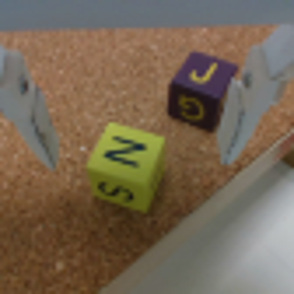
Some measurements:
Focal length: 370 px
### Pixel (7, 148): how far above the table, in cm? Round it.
0 cm.

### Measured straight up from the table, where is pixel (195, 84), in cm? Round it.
3 cm.

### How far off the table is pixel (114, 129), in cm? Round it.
3 cm.

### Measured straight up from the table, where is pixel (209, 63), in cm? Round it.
3 cm.

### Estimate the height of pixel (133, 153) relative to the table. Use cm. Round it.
3 cm.

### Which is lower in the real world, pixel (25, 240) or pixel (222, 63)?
Pixel (25, 240).

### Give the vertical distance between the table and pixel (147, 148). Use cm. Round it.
3 cm.

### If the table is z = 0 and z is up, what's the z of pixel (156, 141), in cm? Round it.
3 cm.

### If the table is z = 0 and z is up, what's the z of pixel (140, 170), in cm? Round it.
3 cm.

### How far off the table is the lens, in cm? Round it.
20 cm.

